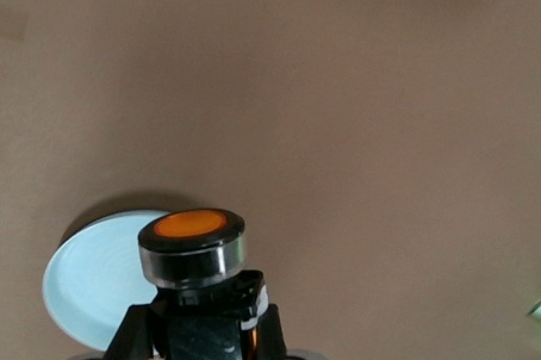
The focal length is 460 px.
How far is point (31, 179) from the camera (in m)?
0.39
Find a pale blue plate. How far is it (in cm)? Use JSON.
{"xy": [92, 275], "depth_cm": 45.2}
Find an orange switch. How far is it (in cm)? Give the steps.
Position in the image: (194, 243)
Edge pixels: (140, 250), (244, 250)
Apparent span = 244 - 140 = 104 px
True span ≈ 3.4 cm
Distance = focal length × true span / apparent span = 460 × 3.4 / 104 = 15.0 cm
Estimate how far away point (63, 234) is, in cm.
42.6
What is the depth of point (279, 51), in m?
0.36
